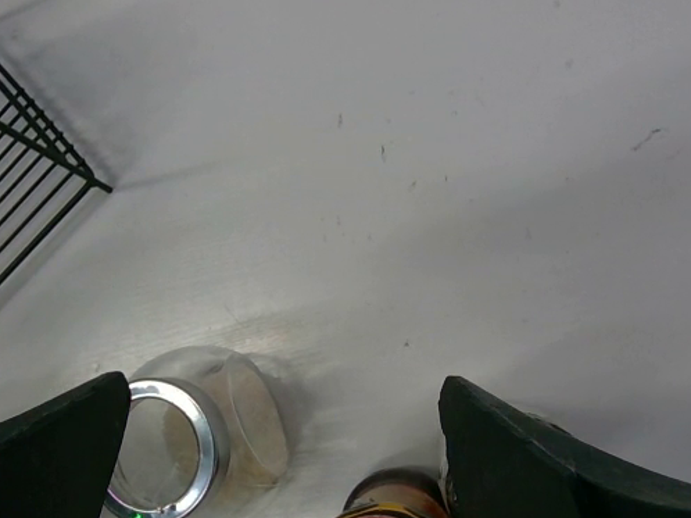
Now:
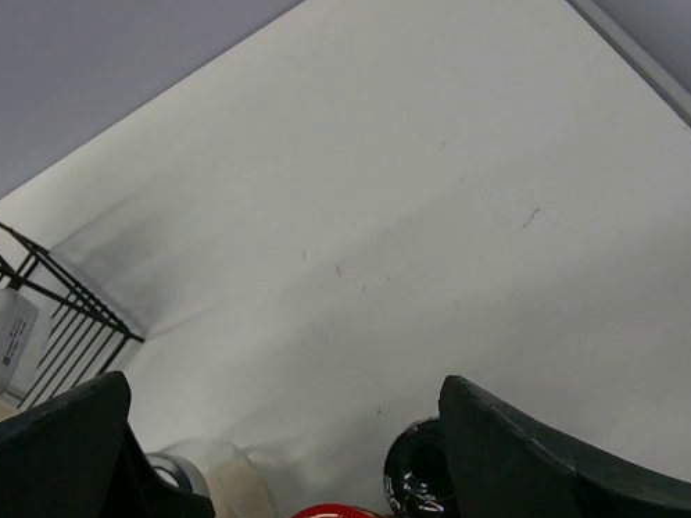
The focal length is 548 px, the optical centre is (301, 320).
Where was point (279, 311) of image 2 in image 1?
[298, 190]
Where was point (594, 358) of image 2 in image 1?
[674, 334]
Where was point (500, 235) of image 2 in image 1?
[601, 152]
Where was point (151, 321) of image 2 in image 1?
[123, 166]
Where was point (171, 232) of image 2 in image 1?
[157, 43]
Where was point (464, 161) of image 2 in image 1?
[579, 35]
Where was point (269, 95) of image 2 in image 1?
out of view
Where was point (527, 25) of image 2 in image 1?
out of view
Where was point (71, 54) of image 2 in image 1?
out of view
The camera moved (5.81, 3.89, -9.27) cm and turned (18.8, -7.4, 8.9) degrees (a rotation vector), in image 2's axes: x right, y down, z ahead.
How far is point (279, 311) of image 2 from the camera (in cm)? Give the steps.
Same point in image 1: (298, 190)
Lens distortion: small
Without the rotation = (298, 190) rotated by (-18.8, 7.4, -8.9) degrees = (363, 368)
Shift in x = 363 - 279 = 84 px
Pixels from centre = 363 - 301 = 62 px
Depth = (focal length * move right - pixels from centre * move ahead) / shift = (548 * 5.81 - 62 * (-9.27)) / 84 = (3183.88 - (-574.74)) / 84 = 3758.62 / 84 = 44.7 cm
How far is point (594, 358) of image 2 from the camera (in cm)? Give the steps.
Same point in image 1: (674, 334)
Lens distortion: small
Without the rotation = (674, 334) rotated by (-18.8, 7.4, -8.9) degrees = (823, 458)
Shift in x = 823 - 594 = 229 px
Pixels from centre = 823 - 301 = 522 px
Depth = (focal length * move right - pixels from centre * move ahead) / shift = (548 * 5.81 - 522 * (-9.27)) / 229 = (3183.88 - (-4838.94)) / 229 = 8022.82 / 229 = 35.0 cm
